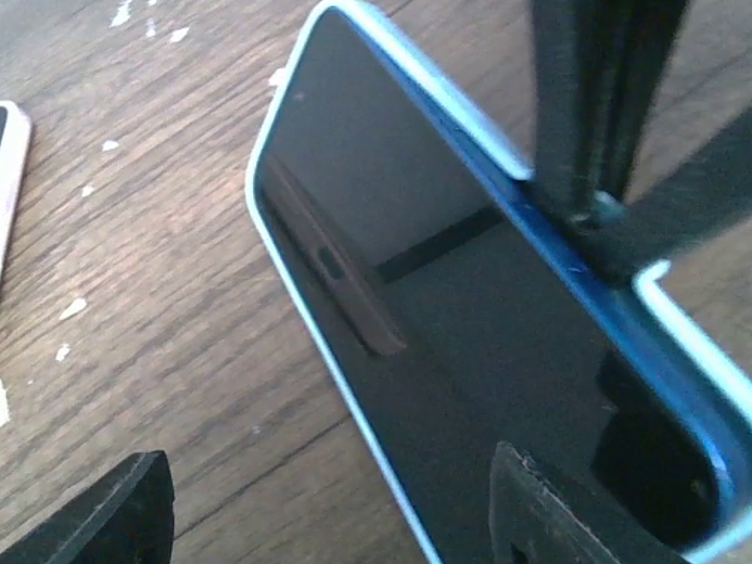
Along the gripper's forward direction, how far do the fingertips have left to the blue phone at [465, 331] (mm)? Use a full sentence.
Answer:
The approach-axis offset between the TCP and the blue phone is 31 mm.
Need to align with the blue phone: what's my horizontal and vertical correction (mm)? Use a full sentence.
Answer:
To center the blue phone on the tool axis, the gripper moves 27 mm to the right and 11 mm up.
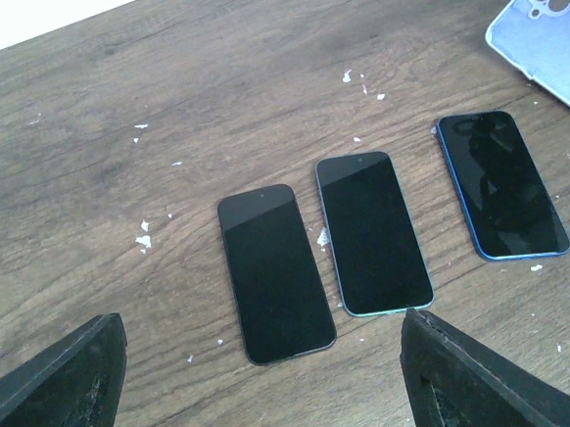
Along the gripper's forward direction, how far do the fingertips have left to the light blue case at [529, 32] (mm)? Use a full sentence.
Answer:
The approach-axis offset between the TCP and the light blue case is 339 mm.
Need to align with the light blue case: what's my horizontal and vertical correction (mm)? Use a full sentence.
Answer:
To center the light blue case on the tool axis, the gripper moves 267 mm to the right and 60 mm up.
